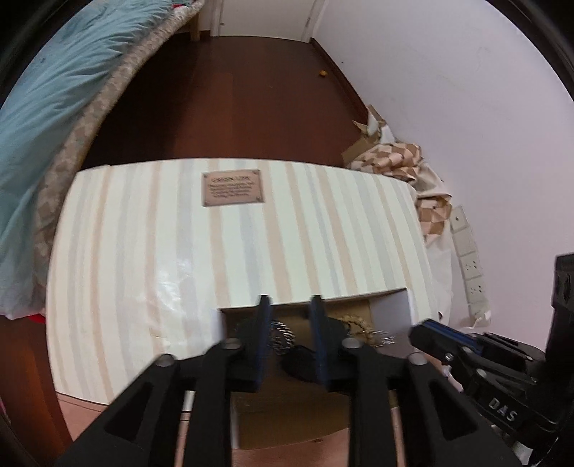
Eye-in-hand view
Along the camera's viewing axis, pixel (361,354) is 71 mm out.
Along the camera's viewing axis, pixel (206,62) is 1041 mm out.
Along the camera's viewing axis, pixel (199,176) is 256 mm out.
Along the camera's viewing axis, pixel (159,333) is 188 mm out.
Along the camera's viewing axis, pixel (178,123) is 819 mm out.
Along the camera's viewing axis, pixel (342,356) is 75 mm out.
